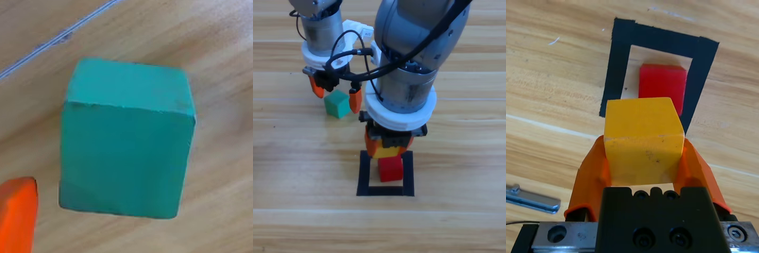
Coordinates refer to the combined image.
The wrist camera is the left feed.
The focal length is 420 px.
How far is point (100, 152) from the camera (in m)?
0.130
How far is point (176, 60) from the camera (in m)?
0.155
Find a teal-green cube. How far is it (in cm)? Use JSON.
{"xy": [128, 137], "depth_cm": 12.7}
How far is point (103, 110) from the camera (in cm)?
12.3
